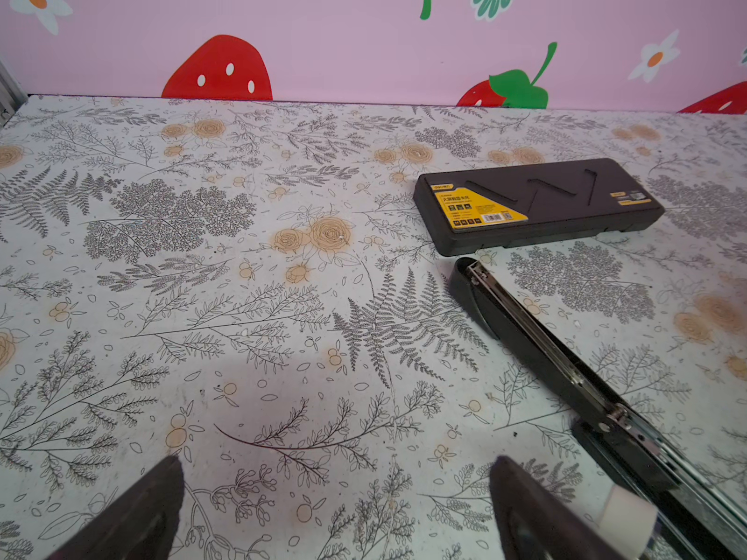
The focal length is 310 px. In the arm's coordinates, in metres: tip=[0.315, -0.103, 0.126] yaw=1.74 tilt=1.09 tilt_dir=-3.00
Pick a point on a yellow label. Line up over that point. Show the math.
Yellow label: pixel (471, 211)
Spot straight below the gripper: (325, 506)
Error right in the picture: about 0.136 m
Error up in the picture: about 0.222 m
Picture right, in the arm's axes = (cos(yaw), sin(yaw)) = (cos(1.74), sin(1.74)) = (-0.168, 0.986)
Picture up, in the arm's axes = (-sin(yaw), cos(yaw)) = (-0.986, -0.168)
Move = error right * picture right + error up * picture up = 0.136 * (-0.168, 0.986) + 0.222 * (-0.986, -0.168) = (-0.242, 0.097) m
Goal = tip + move = (0.315, -0.103) + (-0.242, 0.097) = (0.073, -0.006) m
Length of the move = sqrt((-0.242)^2 + 0.097^2) = 0.261 m
Already lined up (within 0.02 m)? 0.261 >= 0.02, so no
